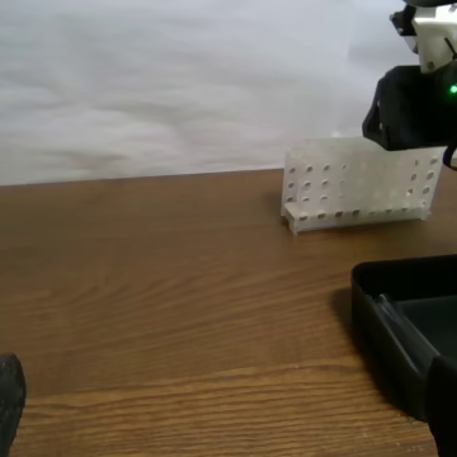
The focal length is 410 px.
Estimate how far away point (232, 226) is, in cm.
50.0
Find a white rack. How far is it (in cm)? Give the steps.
Pixel: (354, 184)
Endpoints: (283, 185), (436, 185)
Size in the image = 436 - 283 = 153 px
Physical size: about 18.2 cm
Distance from the camera = focal length * physical size / size in the image = 410 * 18.2 / 153 = 48.8 cm
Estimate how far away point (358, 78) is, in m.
0.60
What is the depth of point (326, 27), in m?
0.56
